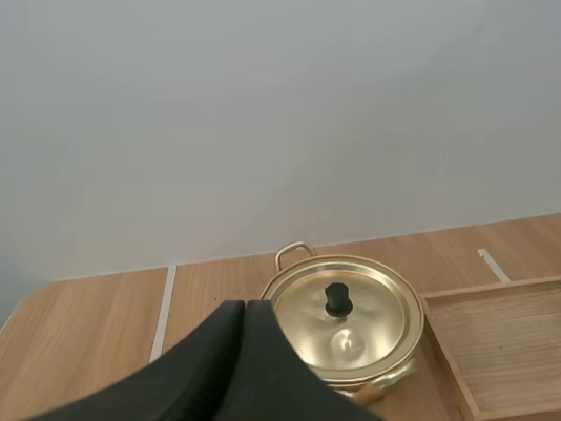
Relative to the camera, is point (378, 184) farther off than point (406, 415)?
yes
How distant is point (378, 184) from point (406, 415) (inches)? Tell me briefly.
Estimated: 11.7 inches.
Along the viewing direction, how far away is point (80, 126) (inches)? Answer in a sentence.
It's roughly 19.4 inches from the lens.
